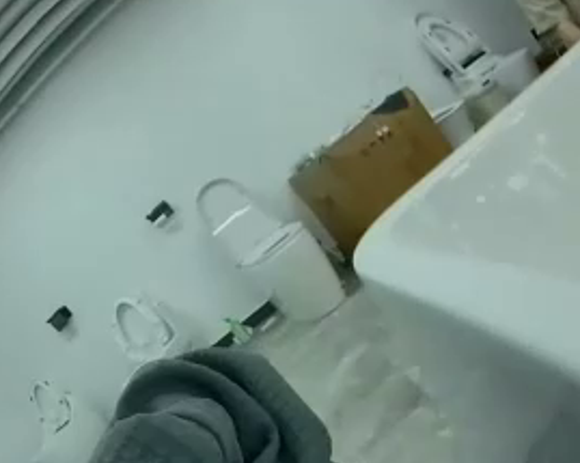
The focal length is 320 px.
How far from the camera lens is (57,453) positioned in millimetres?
1333

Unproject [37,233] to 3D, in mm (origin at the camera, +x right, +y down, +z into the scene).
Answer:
(-1750, -95, 1914)

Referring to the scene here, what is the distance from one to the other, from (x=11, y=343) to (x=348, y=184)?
8.546 feet

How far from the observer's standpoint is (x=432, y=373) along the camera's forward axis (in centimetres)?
22.8

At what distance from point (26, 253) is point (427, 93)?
3062 millimetres

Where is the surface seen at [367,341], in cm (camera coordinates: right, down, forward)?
(30.0, 38.8, 119.5)

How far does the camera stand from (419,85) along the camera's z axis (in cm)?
239.3

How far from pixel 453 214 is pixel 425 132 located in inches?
56.63

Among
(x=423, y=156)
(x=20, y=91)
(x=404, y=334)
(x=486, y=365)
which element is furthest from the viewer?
(x=20, y=91)

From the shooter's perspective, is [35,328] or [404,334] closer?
[404,334]

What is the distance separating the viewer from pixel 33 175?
1918 millimetres

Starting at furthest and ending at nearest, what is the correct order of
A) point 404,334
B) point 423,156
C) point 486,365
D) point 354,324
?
point 423,156 > point 354,324 > point 404,334 > point 486,365

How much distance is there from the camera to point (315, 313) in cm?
164.4

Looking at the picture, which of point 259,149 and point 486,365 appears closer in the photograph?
point 486,365

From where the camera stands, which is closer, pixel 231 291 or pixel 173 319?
pixel 173 319

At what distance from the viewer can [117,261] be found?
6.629 feet

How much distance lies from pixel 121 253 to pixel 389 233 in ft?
6.955

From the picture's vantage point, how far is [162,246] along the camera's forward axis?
6.827 ft

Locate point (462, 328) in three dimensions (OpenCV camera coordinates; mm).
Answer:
(75, 36, 136)

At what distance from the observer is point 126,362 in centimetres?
200.8

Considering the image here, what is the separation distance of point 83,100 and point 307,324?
2.071 metres

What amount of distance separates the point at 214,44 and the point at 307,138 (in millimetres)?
874

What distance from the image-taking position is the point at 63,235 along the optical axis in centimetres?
195.1
